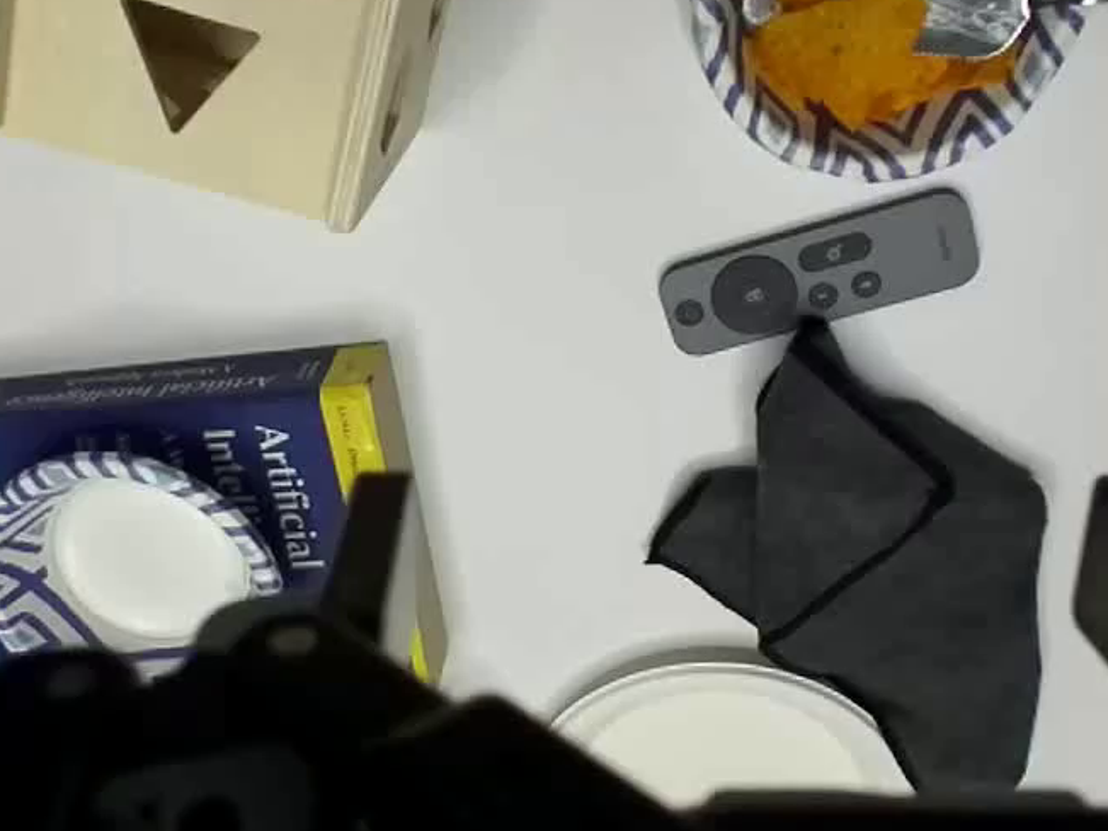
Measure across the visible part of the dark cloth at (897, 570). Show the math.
Real span ≈ 14.7 cm
Edges: (820, 679), (987, 446)
Span in pixels = √((987 - 820)² + (679 - 446)²) = 287 px
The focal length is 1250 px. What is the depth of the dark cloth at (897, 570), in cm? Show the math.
Distance = focal length · real span / span in pixels = 1250 · 14.7 / 287 = 64.0 cm
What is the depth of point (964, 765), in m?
0.66
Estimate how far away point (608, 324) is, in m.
0.59
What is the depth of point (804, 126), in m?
0.51
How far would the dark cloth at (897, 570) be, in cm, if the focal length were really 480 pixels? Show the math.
Distance = focal length · real span / span in pixels = 480 · 14.7 / 287 = 24.6 cm
